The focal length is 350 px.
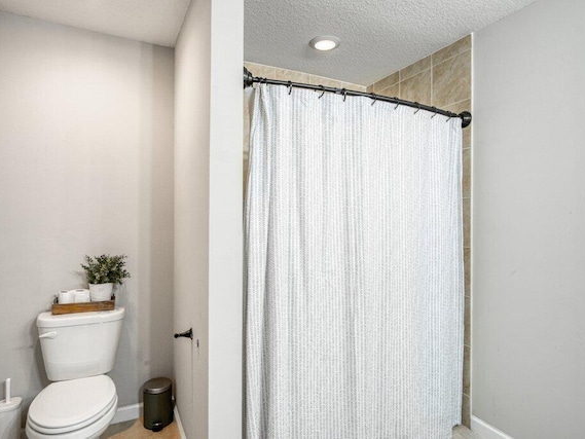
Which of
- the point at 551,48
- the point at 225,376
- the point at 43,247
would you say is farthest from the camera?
the point at 43,247

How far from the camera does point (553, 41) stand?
1.72m

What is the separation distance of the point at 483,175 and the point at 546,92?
51cm

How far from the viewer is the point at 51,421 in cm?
154

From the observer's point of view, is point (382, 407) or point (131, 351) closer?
point (382, 407)

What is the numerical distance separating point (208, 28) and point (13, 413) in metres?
2.18

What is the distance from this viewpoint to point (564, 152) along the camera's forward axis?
1.67 m

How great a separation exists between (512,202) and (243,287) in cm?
150

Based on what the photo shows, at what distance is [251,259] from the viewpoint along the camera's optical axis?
1.51m

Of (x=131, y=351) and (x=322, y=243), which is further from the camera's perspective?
(x=131, y=351)

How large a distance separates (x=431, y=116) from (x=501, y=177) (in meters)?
0.51

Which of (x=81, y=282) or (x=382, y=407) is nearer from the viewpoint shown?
(x=382, y=407)

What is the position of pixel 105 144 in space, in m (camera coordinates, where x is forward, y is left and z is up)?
(2.19, 1.17, 0.47)

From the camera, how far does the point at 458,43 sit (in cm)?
221

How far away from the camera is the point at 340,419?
1.67 meters

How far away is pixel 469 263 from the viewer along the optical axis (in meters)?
2.13

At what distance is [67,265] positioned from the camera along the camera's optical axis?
6.89 feet

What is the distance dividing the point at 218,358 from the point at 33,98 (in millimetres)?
1832

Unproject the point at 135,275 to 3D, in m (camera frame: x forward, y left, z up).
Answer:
(2.26, 1.01, -0.36)

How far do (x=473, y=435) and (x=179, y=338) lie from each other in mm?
1803

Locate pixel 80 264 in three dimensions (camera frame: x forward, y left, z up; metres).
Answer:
(2.13, 1.28, -0.27)

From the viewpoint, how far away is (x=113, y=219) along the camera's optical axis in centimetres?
221

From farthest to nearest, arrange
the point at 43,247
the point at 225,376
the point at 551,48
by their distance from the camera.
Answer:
the point at 43,247 > the point at 551,48 > the point at 225,376
